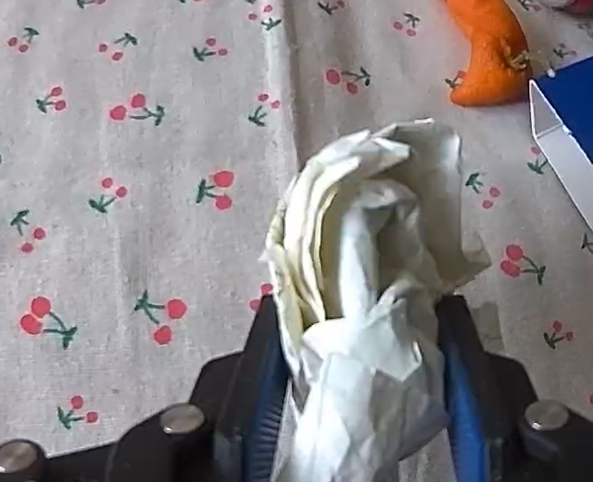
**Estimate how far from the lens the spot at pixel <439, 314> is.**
105 millimetres

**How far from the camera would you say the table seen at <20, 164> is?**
171 millimetres

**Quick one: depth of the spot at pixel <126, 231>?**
168 millimetres

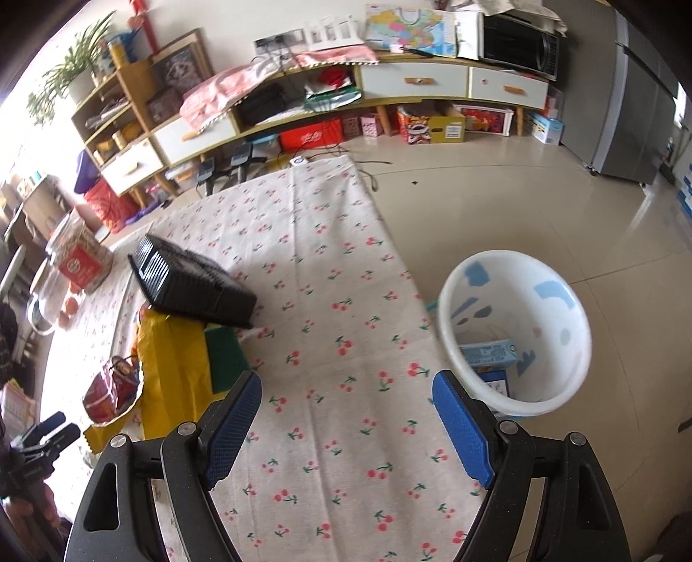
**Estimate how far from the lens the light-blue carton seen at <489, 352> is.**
342 millimetres

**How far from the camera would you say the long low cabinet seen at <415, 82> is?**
790 millimetres

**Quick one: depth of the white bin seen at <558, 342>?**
258 millimetres

